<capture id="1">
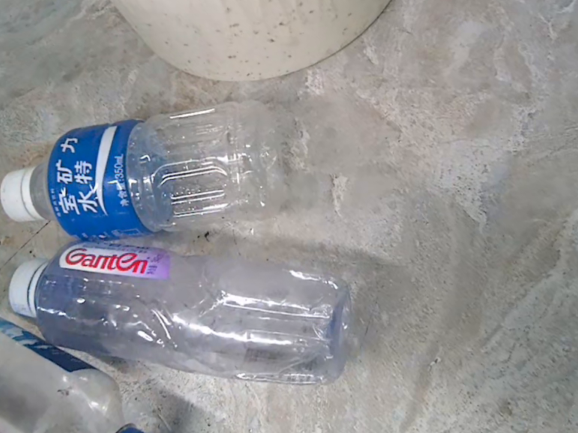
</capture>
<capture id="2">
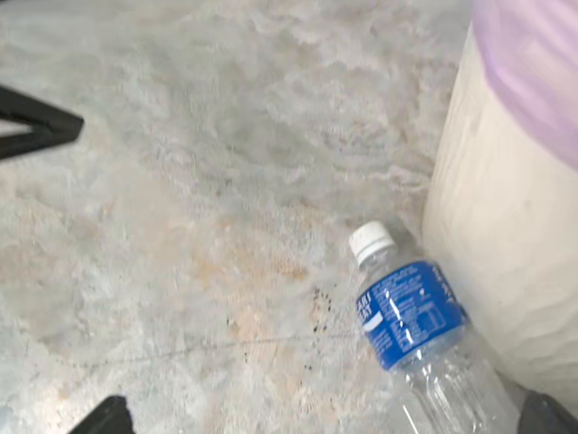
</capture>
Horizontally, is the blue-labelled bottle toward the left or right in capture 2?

Right

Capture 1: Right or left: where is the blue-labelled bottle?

Left

